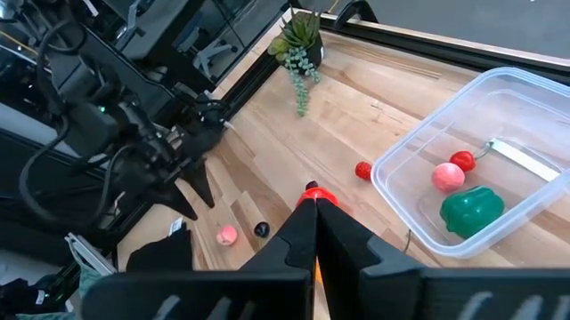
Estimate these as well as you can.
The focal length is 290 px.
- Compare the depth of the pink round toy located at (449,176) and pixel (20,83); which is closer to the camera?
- The pink round toy located at (449,176).
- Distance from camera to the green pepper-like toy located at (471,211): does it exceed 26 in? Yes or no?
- No.
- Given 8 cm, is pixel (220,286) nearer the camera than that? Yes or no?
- Yes.
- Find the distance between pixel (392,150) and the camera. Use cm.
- 30.7 cm.
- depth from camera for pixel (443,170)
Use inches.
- 12.6 in.
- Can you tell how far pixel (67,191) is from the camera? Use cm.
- 61.1 cm.
